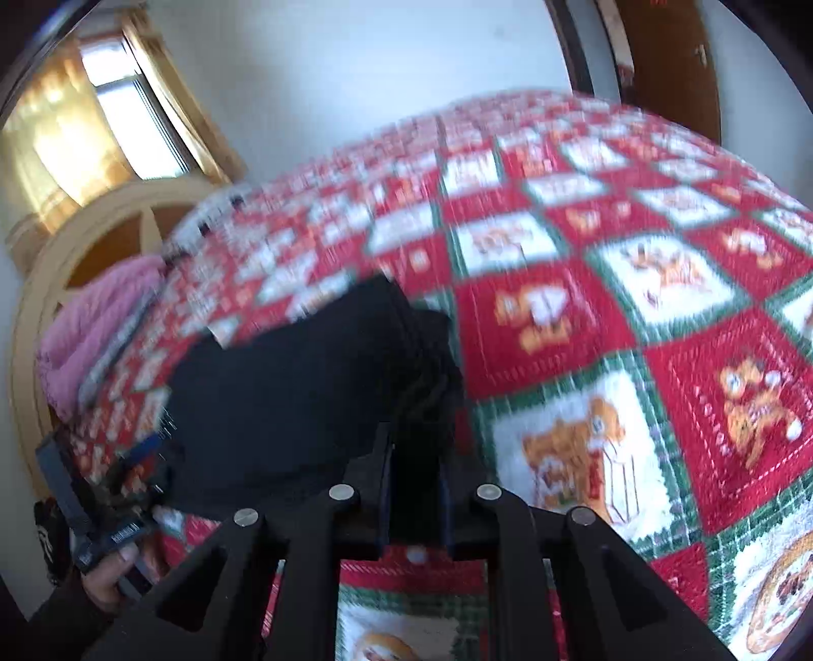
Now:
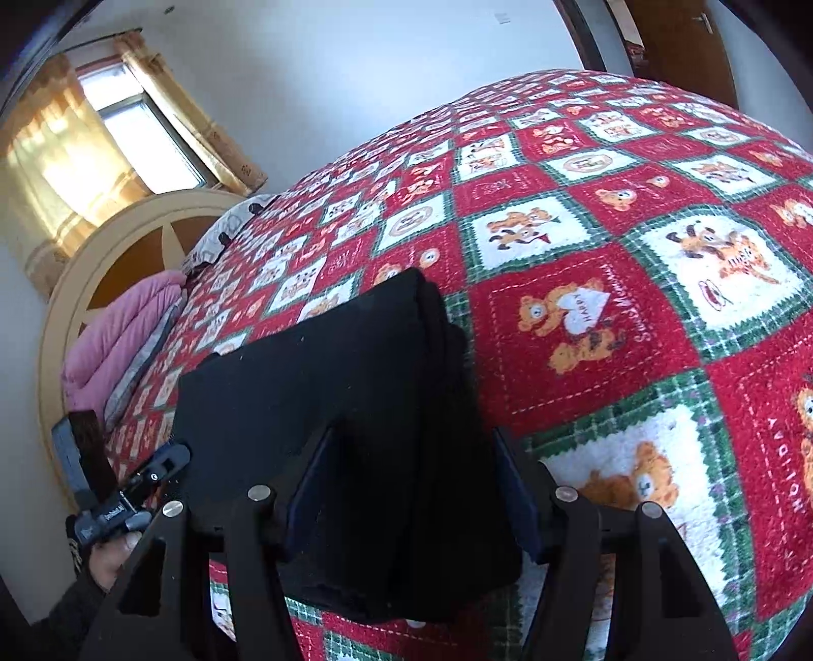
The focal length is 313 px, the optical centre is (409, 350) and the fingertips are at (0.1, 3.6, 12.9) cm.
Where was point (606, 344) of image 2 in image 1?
[564, 329]
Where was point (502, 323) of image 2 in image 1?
[482, 312]
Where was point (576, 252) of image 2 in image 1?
[545, 262]
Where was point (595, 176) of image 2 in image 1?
[567, 199]
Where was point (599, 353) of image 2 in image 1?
[559, 335]
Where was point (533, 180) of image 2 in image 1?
[512, 198]
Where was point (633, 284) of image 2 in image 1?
[589, 288]
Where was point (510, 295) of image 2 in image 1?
[488, 291]
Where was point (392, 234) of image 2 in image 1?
[382, 236]
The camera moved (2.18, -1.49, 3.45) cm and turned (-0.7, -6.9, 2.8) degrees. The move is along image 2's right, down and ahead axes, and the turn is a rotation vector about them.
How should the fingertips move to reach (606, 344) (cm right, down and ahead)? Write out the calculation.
In image 1: (564, 329)
Lens distortion: too large to triangulate
Depth by eye ~ 10.9 cm
Right of the camera ~ 8.0 cm
Down from the camera ~ -0.2 cm
Offset = (right, down, depth) - fingertips = (8.0, -0.2, 10.9) - (0.1, 3.6, 12.9) = (7.9, -3.8, -2.0) cm
Between the fingers? no
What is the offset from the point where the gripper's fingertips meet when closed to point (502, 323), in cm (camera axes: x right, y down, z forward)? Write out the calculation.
In image 1: (482, 312)
Lens distortion: small
Corrected for the turn = (482, 312) rotated by (0.7, 6.9, -2.8) degrees = (521, 302)
Parallax in y = 302 - 323 = -21 px
Pixels from centre = 302 - 350 = -48 px
Depth = (focal length * move down - pixels from centre * move ahead) / parallax = (313 * (-1.49) - (-48) * 3.45) / (-21) = (-466.37 - (-165.6)) / (-21) = -300.77 / (-21) = 14.3 cm
Right of the camera ~ 4.4 cm
Down from the camera ~ -1.3 cm
Offset = (right, down, depth) - fingertips = (4.4, -1.3, 14.3) - (0.1, 3.6, 12.9) = (4.3, -4.9, 1.4) cm
Between the fingers? no
